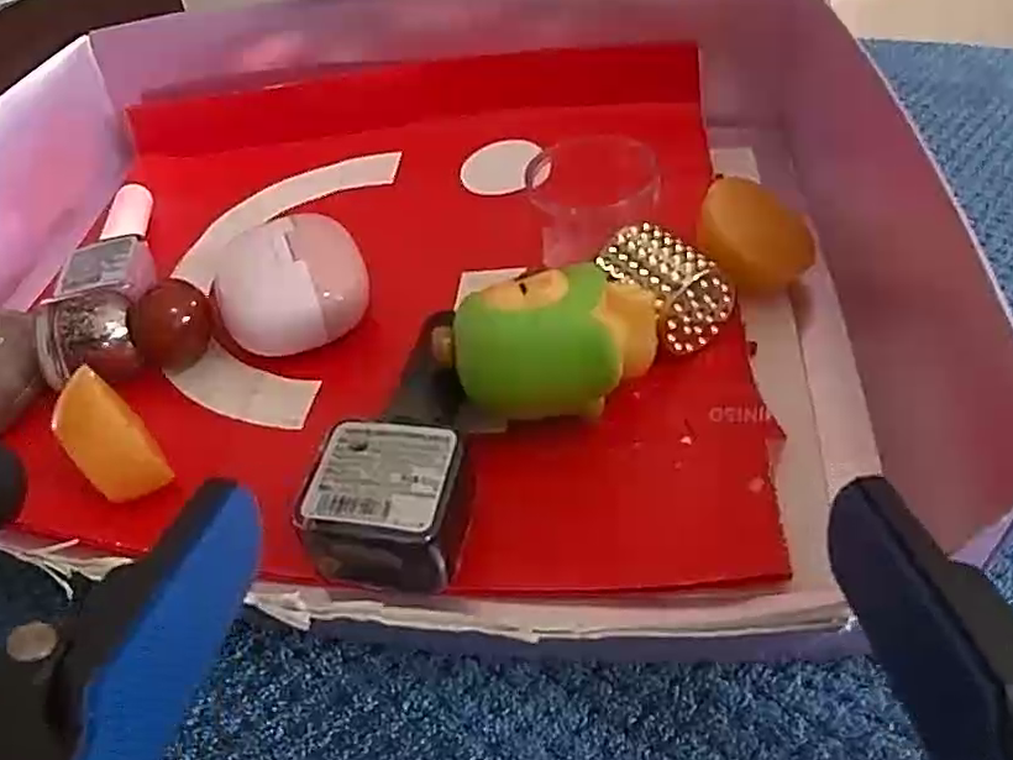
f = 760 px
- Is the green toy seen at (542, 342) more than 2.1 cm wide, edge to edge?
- Yes
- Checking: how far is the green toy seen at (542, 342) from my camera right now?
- 16.6 cm
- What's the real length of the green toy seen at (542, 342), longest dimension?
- 4.9 cm
